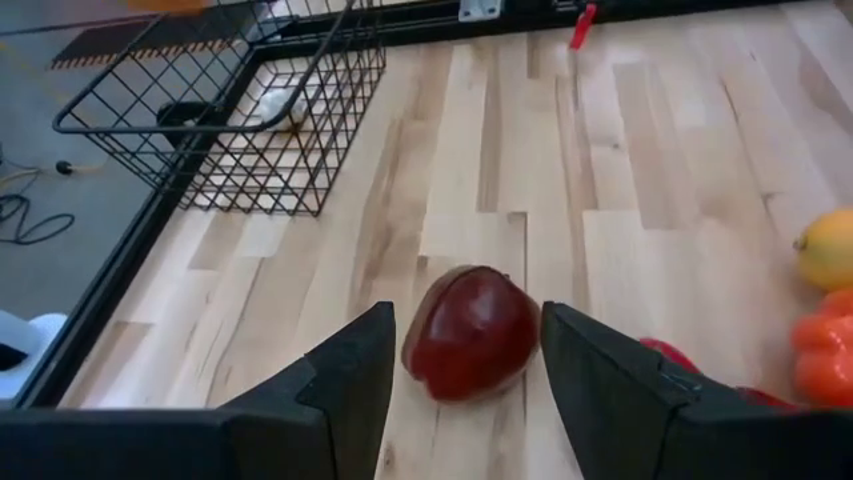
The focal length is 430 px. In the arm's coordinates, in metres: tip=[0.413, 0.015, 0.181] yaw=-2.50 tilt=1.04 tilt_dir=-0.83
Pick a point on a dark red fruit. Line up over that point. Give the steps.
Dark red fruit: at (472, 338)
Going straight down, the gripper lands at: (503, 472)
Gap right in the picture ≈ -0.008 m
Gap up in the picture ≈ 0.053 m
Picture right, in the arm's axes = (cos(yaw), sin(yaw)) = (cos(-2.50), sin(-2.50)) = (-0.801, -0.598)
Picture up, in the arm's axes = (-sin(yaw), cos(yaw)) = (0.598, -0.801)
Move = gap right · picture right + gap up · picture up = -0.008 · (-0.801, -0.598) + 0.053 · (0.598, -0.801) = (0.038, -0.038) m
Goal = tip + move = (0.413, 0.015) + (0.038, -0.038) = (0.451, -0.023) m
Length of the move = √(0.038² + (-0.038)²) = 0.054 m
Lined up before the move (within 0.02 m)? 0.054 ≥ 0.02, so no
